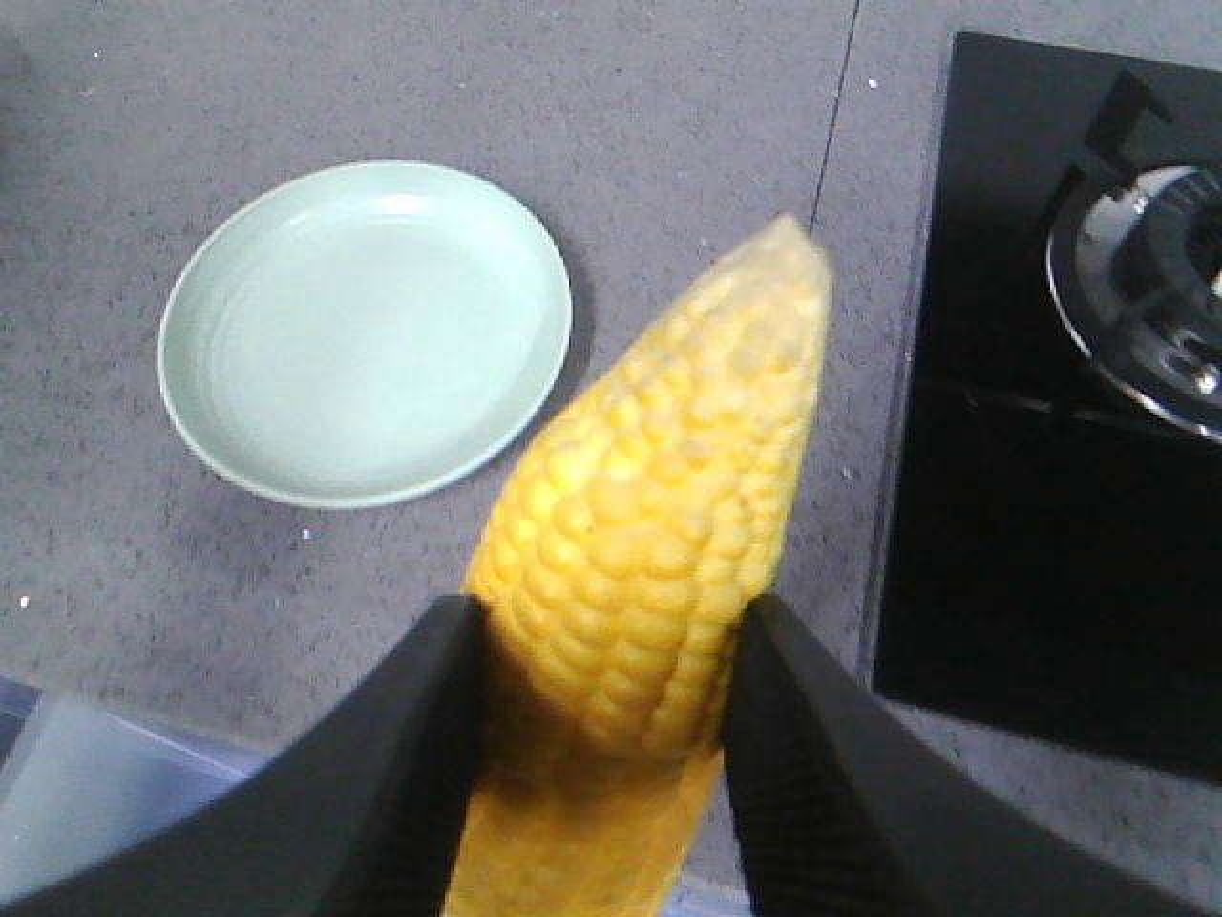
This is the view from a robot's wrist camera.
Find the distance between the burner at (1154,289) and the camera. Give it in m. Approximately 0.449 meters.
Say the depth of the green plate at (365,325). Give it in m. Its depth is about 0.478 meters.
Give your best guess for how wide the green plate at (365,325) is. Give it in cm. Just about 19.8 centimeters.
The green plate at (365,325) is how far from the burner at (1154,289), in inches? Roughly 15.0 inches in a straight line.
